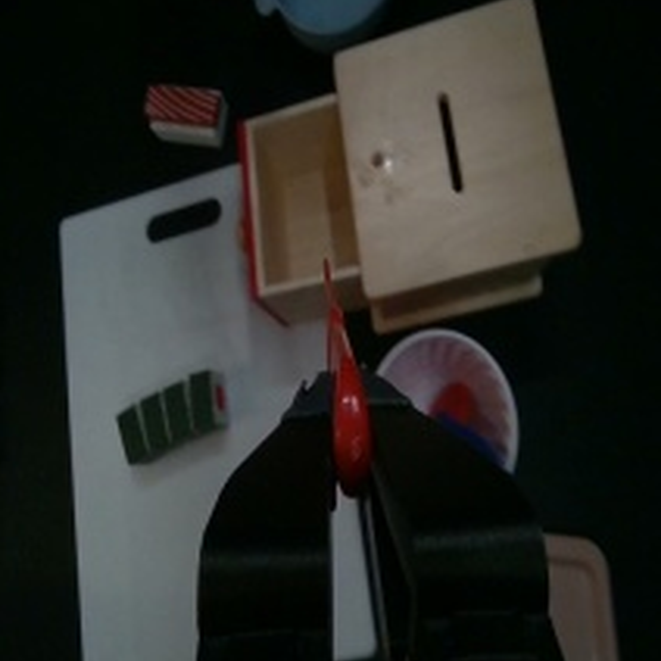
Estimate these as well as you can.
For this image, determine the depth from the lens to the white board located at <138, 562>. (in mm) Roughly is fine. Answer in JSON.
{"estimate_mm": 456}
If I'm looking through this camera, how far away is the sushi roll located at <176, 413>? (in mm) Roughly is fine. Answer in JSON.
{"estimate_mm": 430}
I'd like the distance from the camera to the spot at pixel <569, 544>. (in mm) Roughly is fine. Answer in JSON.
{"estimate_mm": 408}
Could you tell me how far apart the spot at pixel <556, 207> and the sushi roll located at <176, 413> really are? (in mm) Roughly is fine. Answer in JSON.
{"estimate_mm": 332}
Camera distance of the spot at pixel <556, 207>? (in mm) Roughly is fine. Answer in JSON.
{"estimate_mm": 349}
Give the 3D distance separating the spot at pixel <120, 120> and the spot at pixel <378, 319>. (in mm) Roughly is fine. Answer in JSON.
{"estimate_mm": 335}
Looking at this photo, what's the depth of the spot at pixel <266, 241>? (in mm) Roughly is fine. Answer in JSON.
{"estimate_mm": 404}
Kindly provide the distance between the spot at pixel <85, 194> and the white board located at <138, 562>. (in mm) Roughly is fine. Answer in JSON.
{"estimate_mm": 298}
